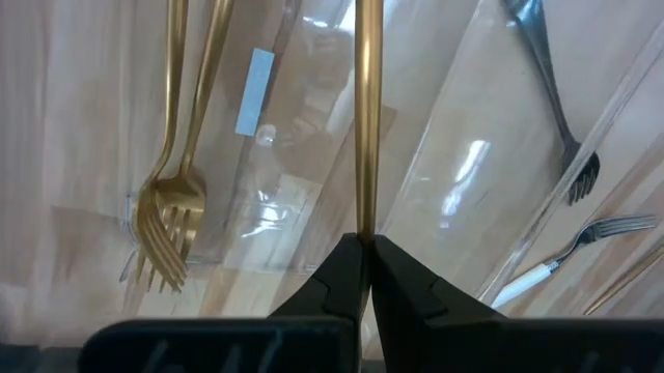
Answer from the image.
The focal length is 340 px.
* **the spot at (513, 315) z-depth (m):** 0.307
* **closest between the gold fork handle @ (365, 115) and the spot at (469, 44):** gold fork handle @ (365, 115)
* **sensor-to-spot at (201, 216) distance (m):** 0.172
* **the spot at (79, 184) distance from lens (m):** 0.158
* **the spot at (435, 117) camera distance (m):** 0.187
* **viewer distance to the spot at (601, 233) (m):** 0.275
